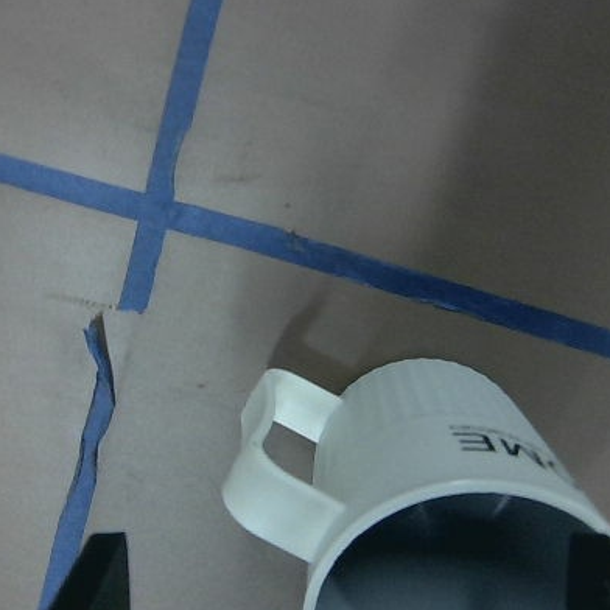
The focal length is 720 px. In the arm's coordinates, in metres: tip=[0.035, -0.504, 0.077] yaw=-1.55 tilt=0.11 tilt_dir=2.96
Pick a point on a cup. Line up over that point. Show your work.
Cup: pixel (433, 522)
Going straight down, the gripper lands at: (340, 515)
Gap right in the image ~ 0.038 m
Gap up in the image ~ -0.050 m
Image right, in the arm's axes = (cos(yaw), sin(yaw)) = (cos(-1.55), sin(-1.55)) = (0.021, -1.000)
Image up, in the arm's axes = (-sin(yaw), cos(yaw)) = (1.000, 0.021)
Move = gap right * image right + gap up * image up = 0.038 * (0.021, -1.000) + (-0.050) * (1.000, 0.021) = (-0.049, -0.039) m
Goal = tip + move = (0.035, -0.504) + (-0.049, -0.039) = (-0.014, -0.543) m
Distance to move = sqrt((-0.049)**2 + (-0.039)**2) = 0.063 m
Lined up before the move (within 0.02 m)? 0.063 >= 0.02, so no
